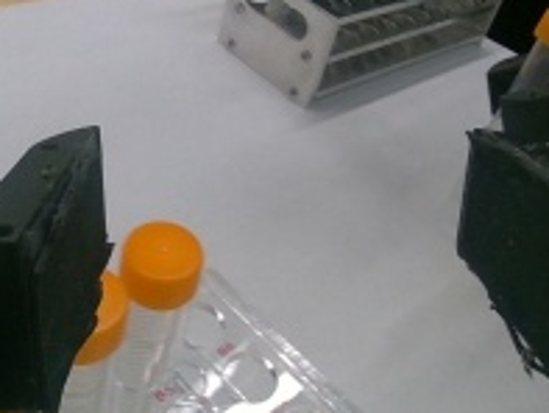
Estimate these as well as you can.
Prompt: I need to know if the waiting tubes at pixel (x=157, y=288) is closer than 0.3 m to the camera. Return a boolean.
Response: true

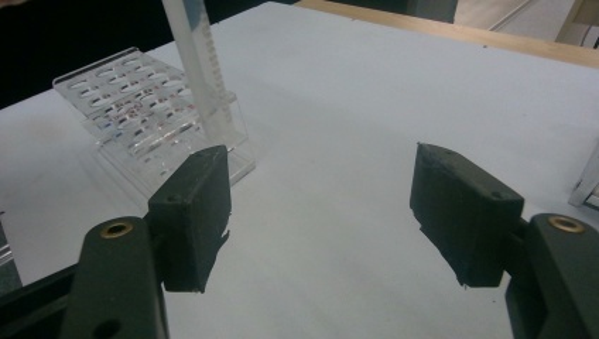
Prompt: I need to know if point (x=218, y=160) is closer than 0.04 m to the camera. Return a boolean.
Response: false

